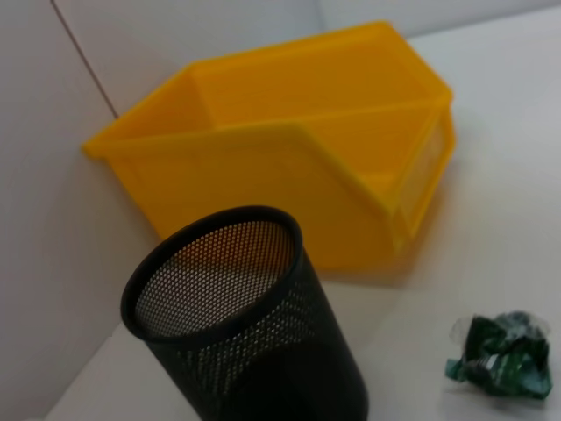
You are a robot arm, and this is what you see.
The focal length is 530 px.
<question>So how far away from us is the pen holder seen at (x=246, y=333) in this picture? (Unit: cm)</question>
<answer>19.4 centimeters</answer>
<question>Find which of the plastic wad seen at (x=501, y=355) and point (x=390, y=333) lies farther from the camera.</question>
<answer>point (x=390, y=333)</answer>
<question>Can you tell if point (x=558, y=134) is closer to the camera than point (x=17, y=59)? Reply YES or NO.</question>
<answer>NO</answer>
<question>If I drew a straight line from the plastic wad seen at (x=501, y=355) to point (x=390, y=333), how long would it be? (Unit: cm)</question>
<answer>7.3 centimeters</answer>
